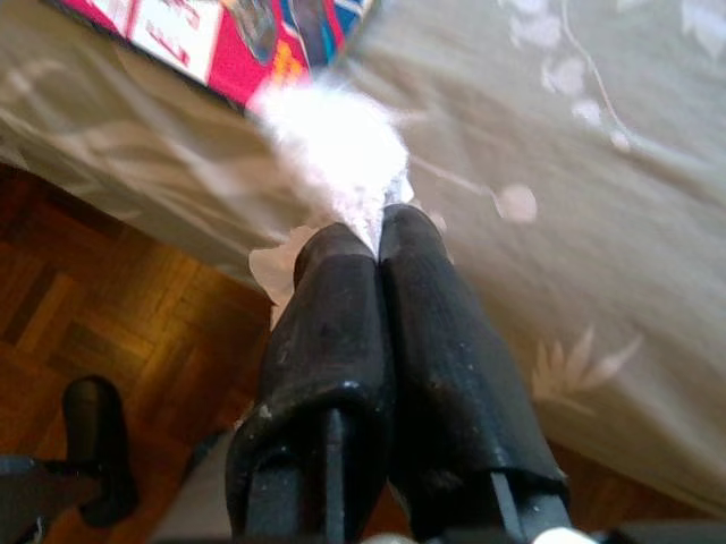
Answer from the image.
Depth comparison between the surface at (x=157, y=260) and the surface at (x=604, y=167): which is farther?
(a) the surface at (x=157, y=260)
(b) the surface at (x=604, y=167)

a

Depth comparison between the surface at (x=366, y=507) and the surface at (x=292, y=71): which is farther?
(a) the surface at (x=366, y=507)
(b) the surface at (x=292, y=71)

b

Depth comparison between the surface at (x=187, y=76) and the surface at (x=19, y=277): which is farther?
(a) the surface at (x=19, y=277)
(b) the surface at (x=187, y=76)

a

